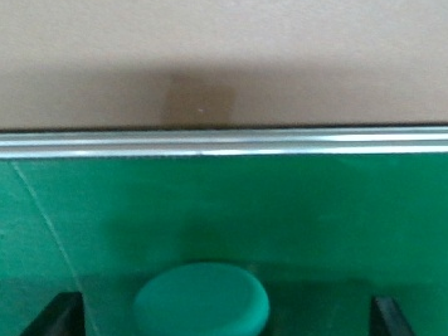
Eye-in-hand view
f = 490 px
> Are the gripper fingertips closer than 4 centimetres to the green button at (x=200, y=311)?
Yes.
